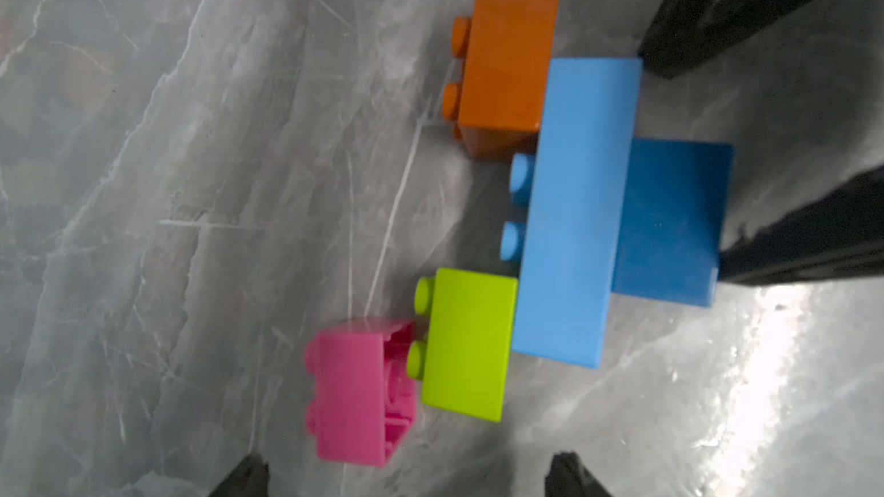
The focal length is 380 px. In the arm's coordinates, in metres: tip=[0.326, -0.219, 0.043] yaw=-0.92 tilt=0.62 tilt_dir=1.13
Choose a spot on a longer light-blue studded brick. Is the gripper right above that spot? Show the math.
Longer light-blue studded brick: pixel (577, 194)
Spot straight below the gripper: (445, 429)
Error right in the image ≈ 0.039 m
Error up in the image ≈ 0.062 m
Image right, in the arm's axes = (cos(yaw), sin(yaw)) = (cos(-0.92), sin(-0.92)) = (0.606, -0.796)
Image up, in the arm's axes = (-sin(yaw), cos(yaw)) = (0.796, 0.606)
Move = error right × image right + error up × image up = 0.039 × (0.606, -0.796) + 0.062 × (0.796, 0.606) = (0.073, 0.007) m
New position = tip + move = (0.326, -0.219) + (0.073, 0.007) = (0.399, -0.212) m
Distance to move = √(0.073² + 0.007²) = 0.073 m
Lined up (within 0.02 m)? 0.073 ≥ 0.02, so no
